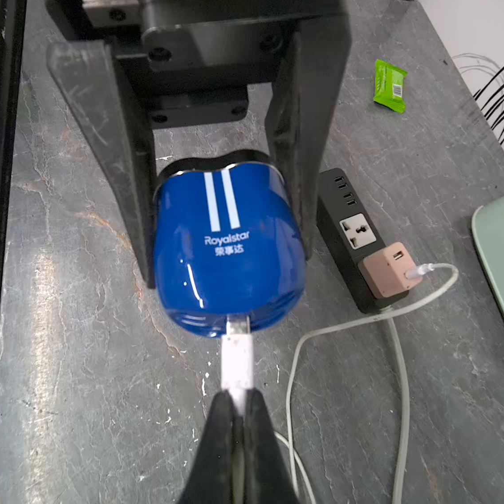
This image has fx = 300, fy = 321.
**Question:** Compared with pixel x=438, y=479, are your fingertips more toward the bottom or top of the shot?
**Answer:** The fingertips are closer to the top edge than pixel x=438, y=479.

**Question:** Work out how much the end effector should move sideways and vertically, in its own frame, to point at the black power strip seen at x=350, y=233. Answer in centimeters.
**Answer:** Move the gripper 12.4 cm right and 6.0 cm down.

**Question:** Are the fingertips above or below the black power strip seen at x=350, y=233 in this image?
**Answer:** The fingertips appear below the black power strip seen at x=350, y=233 in the image.

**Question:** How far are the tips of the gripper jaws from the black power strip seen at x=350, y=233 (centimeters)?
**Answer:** About 27.6 cm straight-line.

